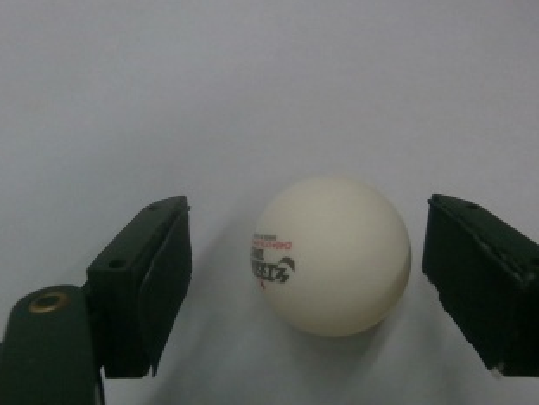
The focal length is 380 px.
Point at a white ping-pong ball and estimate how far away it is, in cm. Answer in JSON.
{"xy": [332, 257], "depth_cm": 8.0}
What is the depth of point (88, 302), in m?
0.064
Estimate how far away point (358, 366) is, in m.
0.104
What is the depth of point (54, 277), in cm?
11.1
